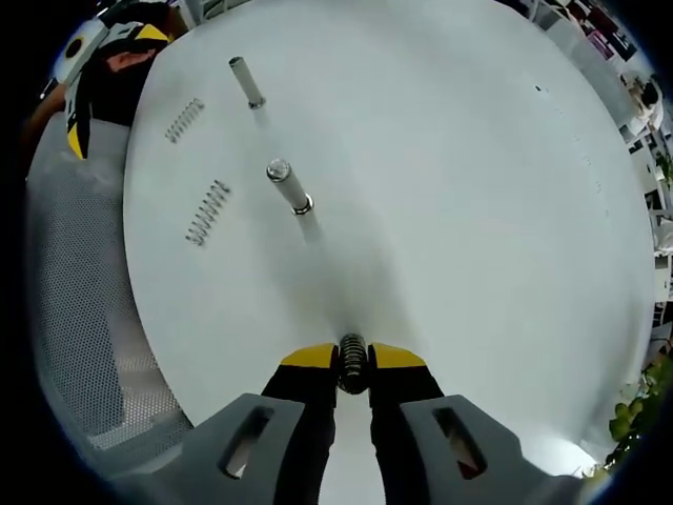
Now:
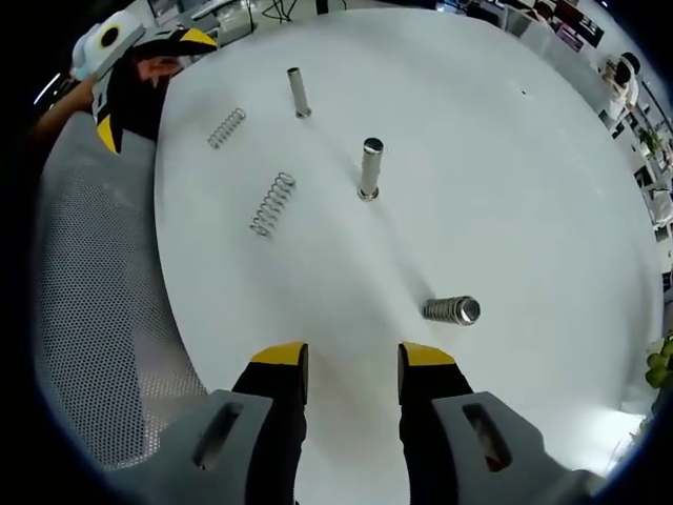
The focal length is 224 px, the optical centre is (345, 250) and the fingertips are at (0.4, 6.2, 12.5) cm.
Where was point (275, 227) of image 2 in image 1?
[208, 235]
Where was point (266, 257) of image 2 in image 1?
[198, 266]
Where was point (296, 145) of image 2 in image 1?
[242, 142]
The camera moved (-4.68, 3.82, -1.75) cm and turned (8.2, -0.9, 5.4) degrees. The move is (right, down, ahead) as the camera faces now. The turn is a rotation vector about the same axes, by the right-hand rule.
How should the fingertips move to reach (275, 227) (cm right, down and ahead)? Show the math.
Same point in image 1: (208, 235)
Lens distortion: too large to triangulate
Depth ~ 16.7 cm
Right of the camera ~ -5.4 cm
Down from the camera ~ -1.8 cm
From the fingertips = (right, down, depth) - fingertips = (-5.4, -1.8, 16.7) - (0.4, 6.2, 12.5) = (-5.8, -8.0, 4.2) cm
If I closed now, would that point be between the fingertips? no
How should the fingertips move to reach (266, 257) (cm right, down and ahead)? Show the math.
Same point in image 1: (198, 266)
Lens distortion: too large to triangulate
Depth ~ 16.1 cm
Right of the camera ~ -5.9 cm
Down from the camera ~ 0.5 cm
From the fingertips = (right, down, depth) - fingertips = (-5.9, 0.5, 16.1) - (0.4, 6.2, 12.5) = (-6.3, -5.7, 3.6) cm
If I closed now, would that point be between the fingertips? no
